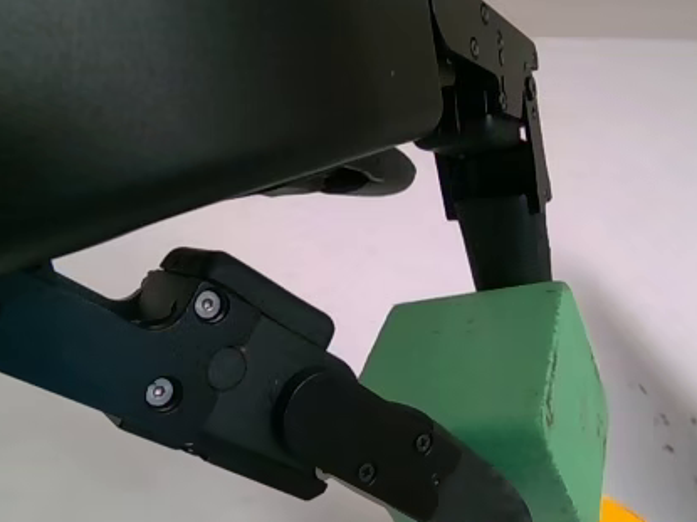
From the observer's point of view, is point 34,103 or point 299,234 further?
point 299,234

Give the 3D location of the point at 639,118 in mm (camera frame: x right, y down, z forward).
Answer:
(252, -124, 559)

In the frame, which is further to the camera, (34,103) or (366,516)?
(366,516)

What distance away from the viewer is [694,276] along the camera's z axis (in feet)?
1.38

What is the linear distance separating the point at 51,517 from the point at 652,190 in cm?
44.1

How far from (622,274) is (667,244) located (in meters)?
0.06

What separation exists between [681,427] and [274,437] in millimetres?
307

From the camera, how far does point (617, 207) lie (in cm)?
46.3

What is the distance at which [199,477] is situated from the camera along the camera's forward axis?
29.1 cm

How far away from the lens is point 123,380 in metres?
0.08

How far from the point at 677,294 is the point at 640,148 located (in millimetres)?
168

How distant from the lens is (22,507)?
0.27 metres

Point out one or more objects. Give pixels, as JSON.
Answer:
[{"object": "green block", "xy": [501, 398]}]

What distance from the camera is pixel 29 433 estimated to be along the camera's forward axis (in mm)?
298

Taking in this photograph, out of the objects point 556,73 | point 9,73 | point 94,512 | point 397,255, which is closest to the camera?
point 9,73

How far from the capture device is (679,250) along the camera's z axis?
43.8 centimetres

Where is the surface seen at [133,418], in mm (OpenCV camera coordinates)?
(-26, 20, 82)

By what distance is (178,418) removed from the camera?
8.5 cm
